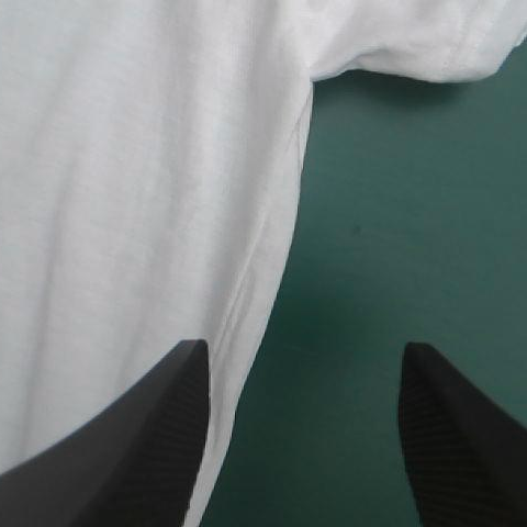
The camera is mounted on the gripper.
### Sideways distance, fingertips to the T-shirt located at <129, 134>? A rough figure will do.
7 cm to the left.

### Find how much the T-shirt located at <129, 134> is above or below the end effector axis, per the wrist camera. A rough figure will do.
4 cm up.

### What's the along-axis gap between the gripper tips and the T-shirt located at <129, 134>? A rough figure will do.
About 10 cm.

